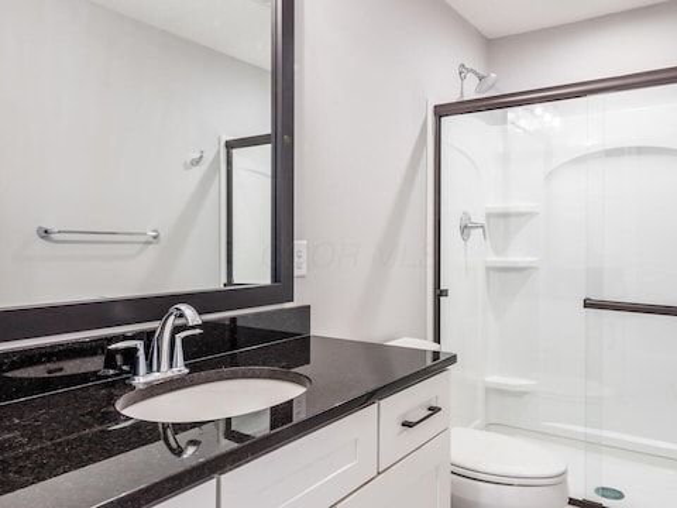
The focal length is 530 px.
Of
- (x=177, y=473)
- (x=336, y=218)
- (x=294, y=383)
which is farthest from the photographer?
(x=336, y=218)

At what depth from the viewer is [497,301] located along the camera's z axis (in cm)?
260

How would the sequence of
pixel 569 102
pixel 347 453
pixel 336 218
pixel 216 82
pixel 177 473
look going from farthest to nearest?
pixel 569 102, pixel 336 218, pixel 216 82, pixel 347 453, pixel 177 473

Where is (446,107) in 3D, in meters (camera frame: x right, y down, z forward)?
(0.51, -0.69, 2.48)

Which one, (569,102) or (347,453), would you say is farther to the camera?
(569,102)

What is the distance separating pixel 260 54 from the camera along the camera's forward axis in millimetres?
1593

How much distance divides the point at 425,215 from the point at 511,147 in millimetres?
524

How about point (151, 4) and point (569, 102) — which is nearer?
point (151, 4)

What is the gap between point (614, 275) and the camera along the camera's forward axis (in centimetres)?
234

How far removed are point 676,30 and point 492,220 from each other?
140cm

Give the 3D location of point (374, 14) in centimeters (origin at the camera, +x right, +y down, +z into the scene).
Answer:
(14, -96, 210)

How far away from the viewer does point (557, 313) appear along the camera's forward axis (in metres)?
2.42

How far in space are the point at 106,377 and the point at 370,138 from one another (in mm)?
1343

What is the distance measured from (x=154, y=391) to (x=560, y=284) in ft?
6.33

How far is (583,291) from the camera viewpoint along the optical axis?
7.73 ft

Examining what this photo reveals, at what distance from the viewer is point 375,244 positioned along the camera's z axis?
83.9 inches

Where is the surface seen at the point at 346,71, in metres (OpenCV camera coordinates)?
(0.03, -0.67, 1.95)

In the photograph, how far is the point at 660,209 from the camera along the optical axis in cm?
228

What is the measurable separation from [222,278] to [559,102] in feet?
5.54

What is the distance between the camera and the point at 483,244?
261cm

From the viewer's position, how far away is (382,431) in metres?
1.12

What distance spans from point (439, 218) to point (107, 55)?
5.55 feet

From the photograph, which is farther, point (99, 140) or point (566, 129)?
point (566, 129)
